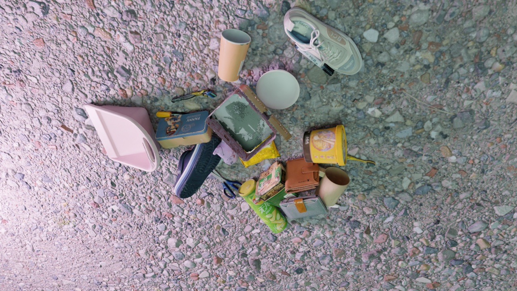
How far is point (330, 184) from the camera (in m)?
1.153
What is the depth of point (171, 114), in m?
1.143
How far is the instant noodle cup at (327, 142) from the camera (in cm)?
109.1
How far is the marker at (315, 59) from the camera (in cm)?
98.9
